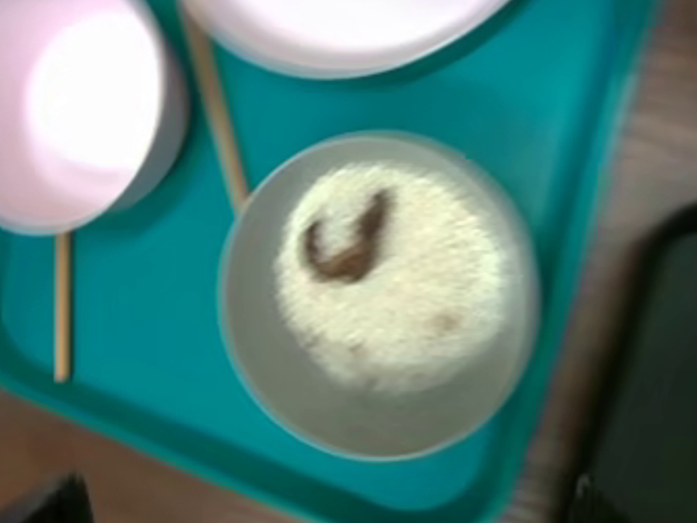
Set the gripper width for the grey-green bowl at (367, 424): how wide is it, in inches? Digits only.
4.8

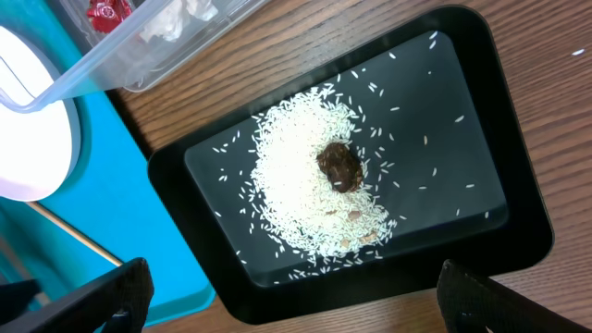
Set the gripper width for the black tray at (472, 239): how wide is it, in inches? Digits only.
10.7

